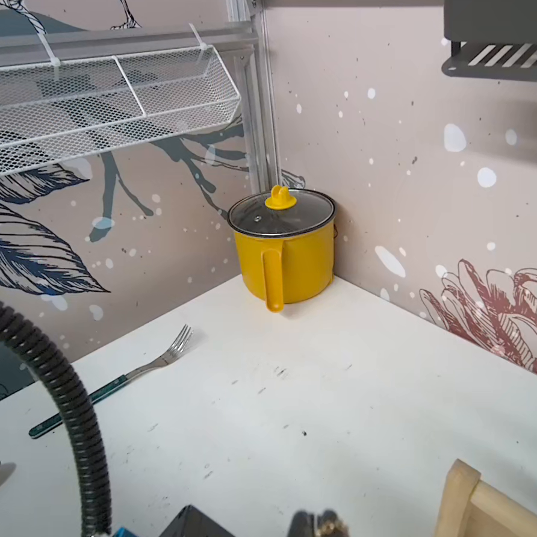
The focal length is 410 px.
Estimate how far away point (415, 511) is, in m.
0.386
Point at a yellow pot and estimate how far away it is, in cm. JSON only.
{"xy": [283, 223], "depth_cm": 59.3}
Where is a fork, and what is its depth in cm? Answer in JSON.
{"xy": [175, 348], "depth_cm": 57.5}
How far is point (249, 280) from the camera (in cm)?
64.9
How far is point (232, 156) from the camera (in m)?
0.717
